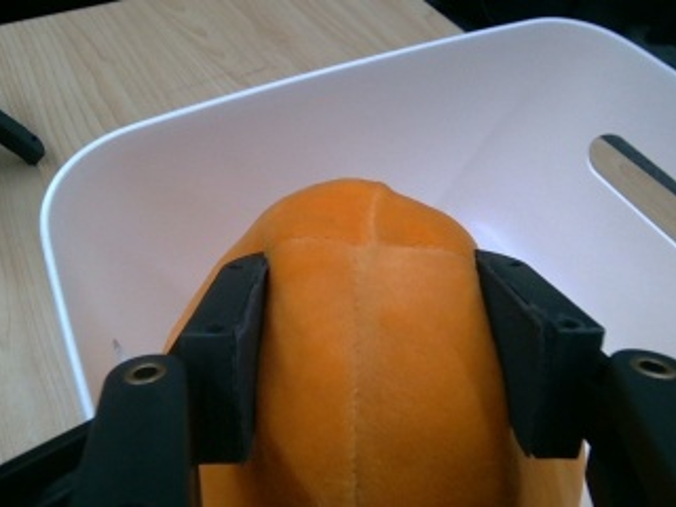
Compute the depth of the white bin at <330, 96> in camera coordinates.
approximately 18.7cm
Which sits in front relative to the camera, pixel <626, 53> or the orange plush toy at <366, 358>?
the orange plush toy at <366, 358>
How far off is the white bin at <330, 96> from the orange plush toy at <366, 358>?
approximately 13.6cm
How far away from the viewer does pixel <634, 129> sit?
approximately 22.4cm
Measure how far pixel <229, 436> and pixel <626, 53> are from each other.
approximately 24.2cm
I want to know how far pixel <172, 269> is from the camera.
approximately 20.4cm
